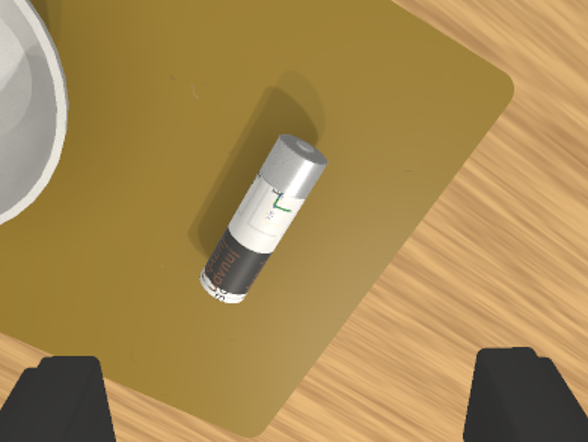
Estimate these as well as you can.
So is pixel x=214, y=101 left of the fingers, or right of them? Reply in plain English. Relative to my fingers, pixel x=214, y=101 is on my left.
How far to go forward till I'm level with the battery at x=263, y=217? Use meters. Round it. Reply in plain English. Along the gripper's pointing direction, the battery at x=263, y=217 lies ahead of the fingertips by 0.10 metres.
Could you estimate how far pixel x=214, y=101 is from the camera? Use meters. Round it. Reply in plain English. Pixel x=214, y=101 sits 0.20 metres from the camera.
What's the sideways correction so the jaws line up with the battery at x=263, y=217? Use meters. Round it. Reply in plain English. The TCP must translate sideways to align with the battery at x=263, y=217, by 0.01 metres left.
